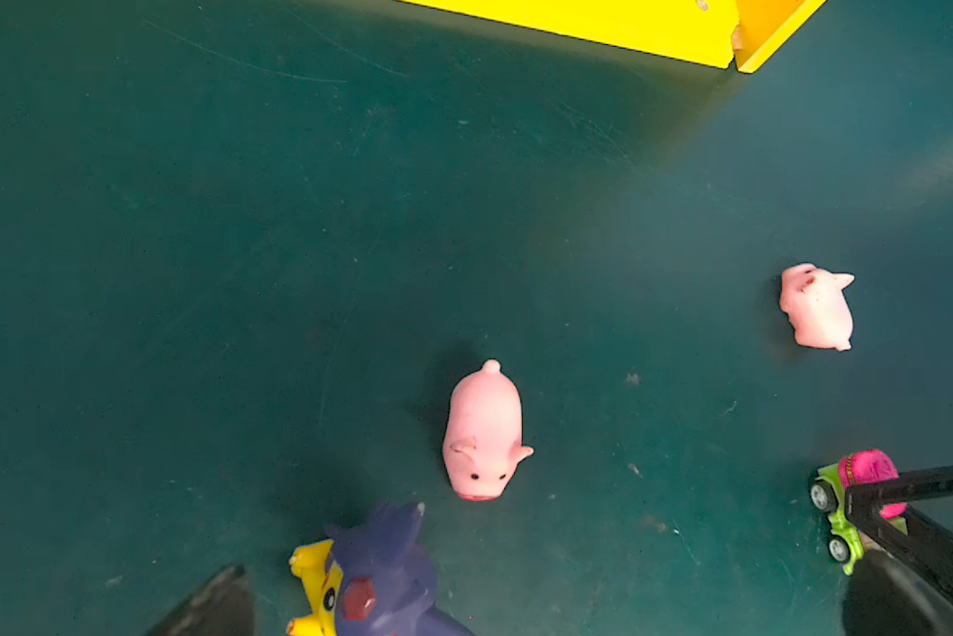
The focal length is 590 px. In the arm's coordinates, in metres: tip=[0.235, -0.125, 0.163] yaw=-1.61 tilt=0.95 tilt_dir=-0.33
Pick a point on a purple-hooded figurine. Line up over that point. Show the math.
Purple-hooded figurine: pixel (375, 596)
Spot straight below the gripper: (418, 568)
Error right in the picture ≈ -0.012 m
Error up in the picture ≈ -0.006 m
Picture right, in the arm's axes = (cos(yaw), sin(yaw)) = (cos(-1.61), sin(-1.61)) = (-0.039, -0.999)
Picture up, in the arm's axes = (-sin(yaw), cos(yaw)) = (0.999, -0.039)
Move = error right × picture right + error up × picture up = -0.012 × (-0.039, -0.999) + (-0.006) × (0.999, -0.039) = (-0.006, 0.012) m
Goal = tip + move = (0.235, -0.125) + (-0.006, 0.012) = (0.229, -0.113) m
Distance to move = √((-0.006)² + 0.012²) = 0.013 m
Lined up to begin with (within 0.02 m)? 0.013 < 0.02, so yes
